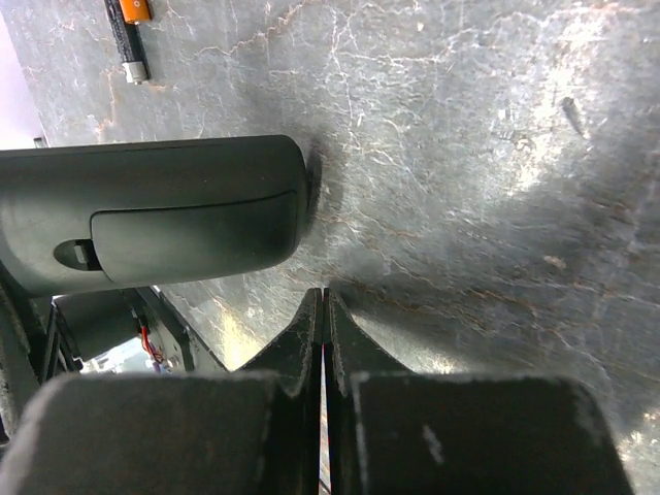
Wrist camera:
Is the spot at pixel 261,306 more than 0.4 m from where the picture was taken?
nope
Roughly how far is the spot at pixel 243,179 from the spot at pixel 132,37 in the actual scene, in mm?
Roughly 131 mm in a straight line.
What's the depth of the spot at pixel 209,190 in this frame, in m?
About 0.11 m from the camera.
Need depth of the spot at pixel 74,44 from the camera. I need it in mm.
It's roughly 266 mm from the lens.
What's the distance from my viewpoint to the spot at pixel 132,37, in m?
It's 0.19 m away.
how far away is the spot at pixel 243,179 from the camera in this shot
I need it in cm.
Estimated at 11 cm.
